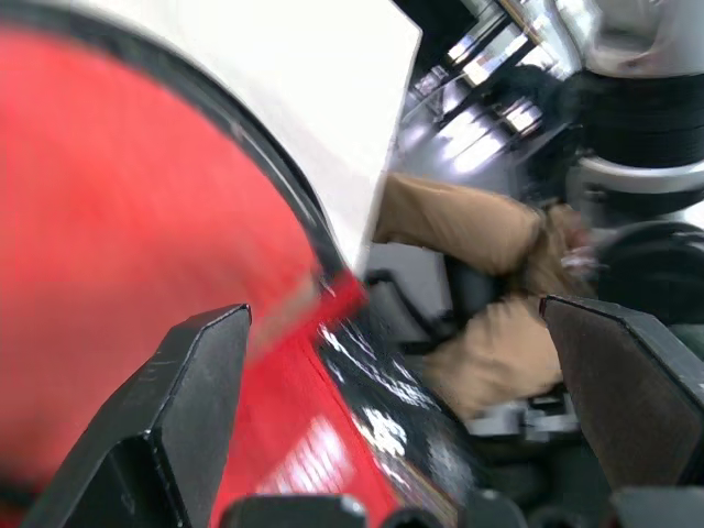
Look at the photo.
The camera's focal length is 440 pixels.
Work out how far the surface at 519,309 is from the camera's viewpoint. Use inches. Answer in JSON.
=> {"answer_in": 31.9}
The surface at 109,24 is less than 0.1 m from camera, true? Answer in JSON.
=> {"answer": false}
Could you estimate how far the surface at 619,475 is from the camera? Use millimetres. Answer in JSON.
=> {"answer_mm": 74}
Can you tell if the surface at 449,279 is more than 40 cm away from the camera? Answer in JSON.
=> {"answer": true}
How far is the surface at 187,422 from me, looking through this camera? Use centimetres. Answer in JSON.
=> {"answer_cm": 6.6}
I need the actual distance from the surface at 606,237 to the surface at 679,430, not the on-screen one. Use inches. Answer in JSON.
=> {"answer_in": 6.9}
